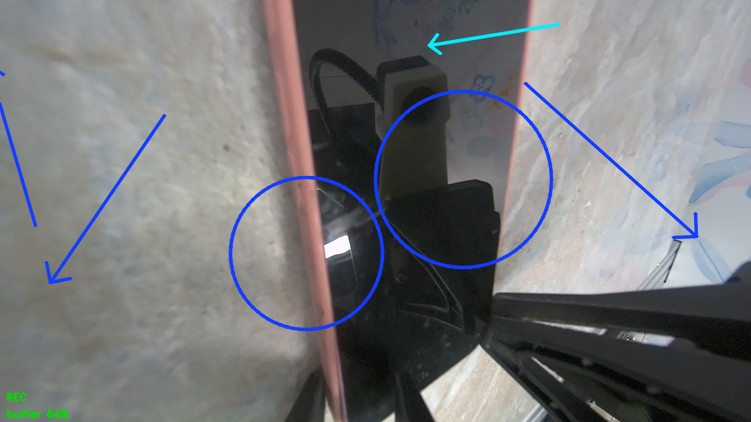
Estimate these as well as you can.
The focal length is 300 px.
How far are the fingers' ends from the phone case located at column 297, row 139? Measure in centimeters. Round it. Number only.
7

